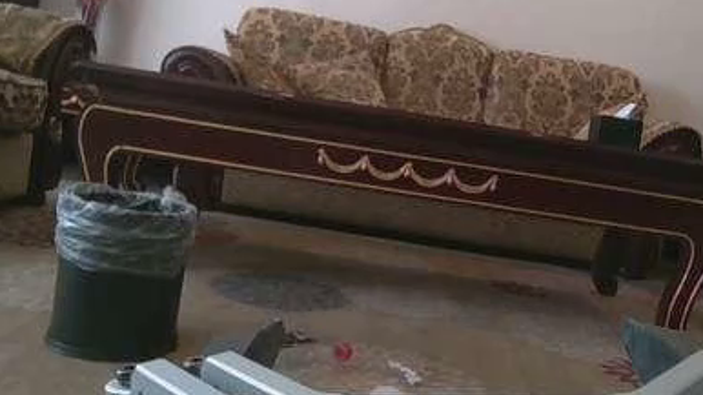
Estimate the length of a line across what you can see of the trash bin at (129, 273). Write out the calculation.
Physical size ≈ 20.1 cm
Edges: (59, 268), (182, 278)
Size in pixels = sqrt((182 - 59)^2 + (278 - 268)^2) = 123 px
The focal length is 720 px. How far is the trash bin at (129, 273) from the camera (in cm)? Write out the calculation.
Distance = focal length * physical size / size in pixels = 720 * 20.1 / 123 = 117.7 cm
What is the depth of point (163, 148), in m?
1.738
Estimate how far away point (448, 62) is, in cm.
356.9
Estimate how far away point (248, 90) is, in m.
1.729
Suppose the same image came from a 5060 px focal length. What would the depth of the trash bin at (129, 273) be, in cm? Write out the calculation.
Distance = focal length * physical size / size in pixels = 5060 * 20.1 / 123 = 826.9 cm
